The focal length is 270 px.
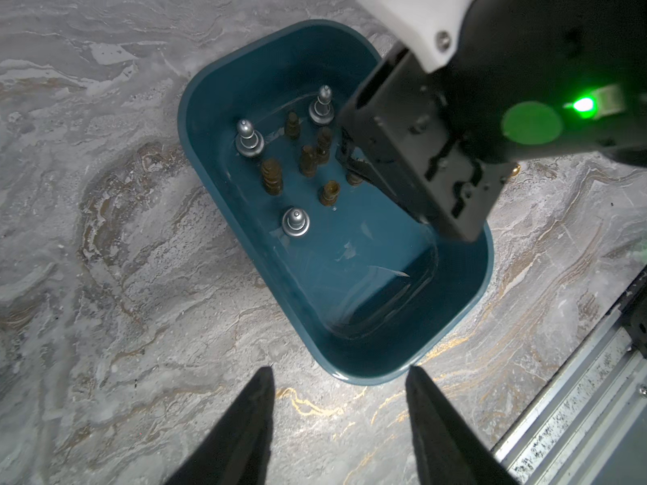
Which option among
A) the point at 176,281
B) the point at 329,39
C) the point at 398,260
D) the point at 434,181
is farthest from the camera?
the point at 398,260

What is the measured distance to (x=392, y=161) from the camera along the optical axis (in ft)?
0.301

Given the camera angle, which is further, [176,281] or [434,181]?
[176,281]

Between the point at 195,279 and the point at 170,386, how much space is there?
0.078 m

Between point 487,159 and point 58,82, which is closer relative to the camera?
point 487,159

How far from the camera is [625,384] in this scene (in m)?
0.272

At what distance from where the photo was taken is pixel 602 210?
29.5cm

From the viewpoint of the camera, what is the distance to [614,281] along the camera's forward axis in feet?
0.942

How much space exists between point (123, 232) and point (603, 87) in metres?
0.289

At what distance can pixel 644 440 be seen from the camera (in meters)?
0.266

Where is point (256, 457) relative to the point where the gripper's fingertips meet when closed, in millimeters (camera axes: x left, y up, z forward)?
(27, -14, -12)

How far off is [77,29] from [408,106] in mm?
320

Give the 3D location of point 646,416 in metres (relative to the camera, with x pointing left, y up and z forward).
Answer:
(-0.340, -0.172, 0.269)

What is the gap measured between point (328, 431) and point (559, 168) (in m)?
0.361

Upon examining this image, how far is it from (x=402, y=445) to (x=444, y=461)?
0.212m

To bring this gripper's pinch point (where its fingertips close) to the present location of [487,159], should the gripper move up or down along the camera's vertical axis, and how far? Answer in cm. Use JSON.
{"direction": "up", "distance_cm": 7.4}

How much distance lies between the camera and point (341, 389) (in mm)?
241

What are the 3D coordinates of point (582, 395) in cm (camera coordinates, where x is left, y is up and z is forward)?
(-26.7, -14.8, 26.7)

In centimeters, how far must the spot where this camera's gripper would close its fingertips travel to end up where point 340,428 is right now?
17.4

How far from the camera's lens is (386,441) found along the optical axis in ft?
0.791

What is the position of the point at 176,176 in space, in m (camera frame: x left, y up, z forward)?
(0.126, 0.055, 0.243)

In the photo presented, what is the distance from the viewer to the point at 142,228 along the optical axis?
0.772 feet

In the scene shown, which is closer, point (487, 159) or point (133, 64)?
point (487, 159)

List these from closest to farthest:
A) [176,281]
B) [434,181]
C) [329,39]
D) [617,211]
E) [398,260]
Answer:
1. [434,181]
2. [329,39]
3. [176,281]
4. [398,260]
5. [617,211]

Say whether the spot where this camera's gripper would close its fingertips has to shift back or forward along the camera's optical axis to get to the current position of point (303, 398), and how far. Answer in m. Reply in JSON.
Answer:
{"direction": "forward", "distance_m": 0.140}

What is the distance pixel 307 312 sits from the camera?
0.234m

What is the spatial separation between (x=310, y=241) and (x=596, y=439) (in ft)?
1.120
